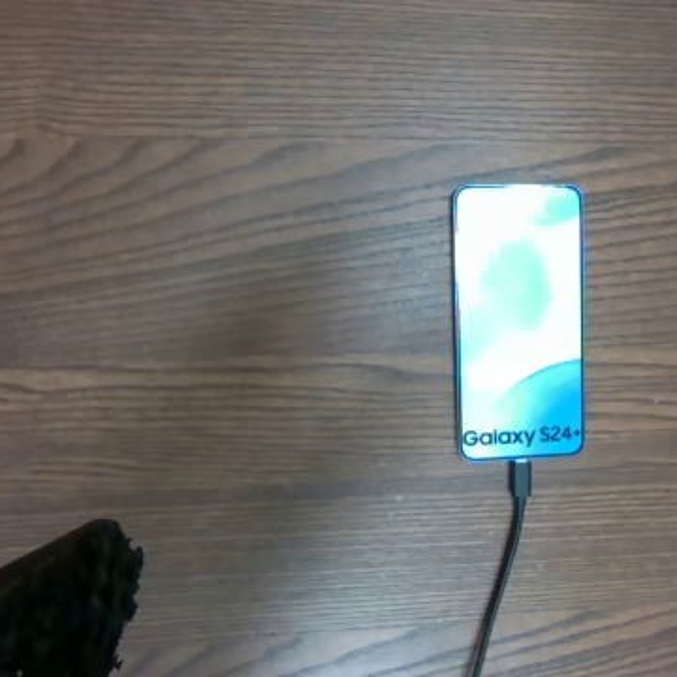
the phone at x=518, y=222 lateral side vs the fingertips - Right
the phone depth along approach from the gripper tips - 26.9 cm
